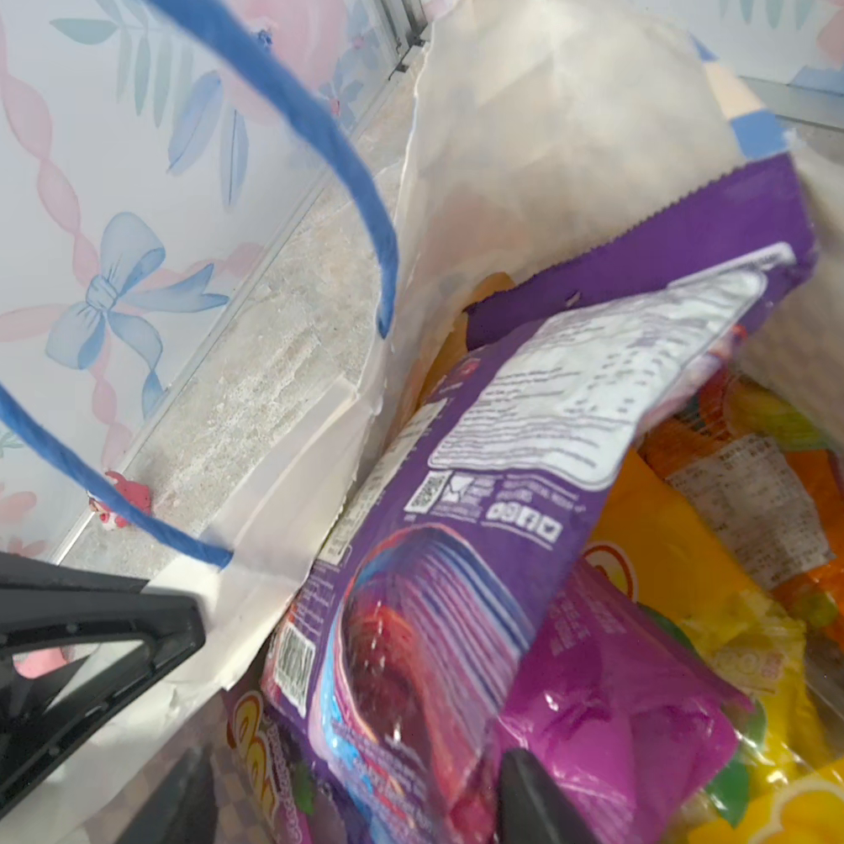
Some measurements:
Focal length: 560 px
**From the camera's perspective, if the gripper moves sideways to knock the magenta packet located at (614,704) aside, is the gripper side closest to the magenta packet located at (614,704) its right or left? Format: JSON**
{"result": "right"}

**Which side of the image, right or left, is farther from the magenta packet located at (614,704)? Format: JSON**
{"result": "left"}

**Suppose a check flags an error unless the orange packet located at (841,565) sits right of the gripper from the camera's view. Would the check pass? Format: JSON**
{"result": "yes"}

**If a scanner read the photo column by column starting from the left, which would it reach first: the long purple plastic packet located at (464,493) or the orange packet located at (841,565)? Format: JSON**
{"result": "the long purple plastic packet"}

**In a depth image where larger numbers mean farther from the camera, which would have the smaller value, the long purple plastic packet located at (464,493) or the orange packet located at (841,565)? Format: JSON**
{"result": "the long purple plastic packet"}

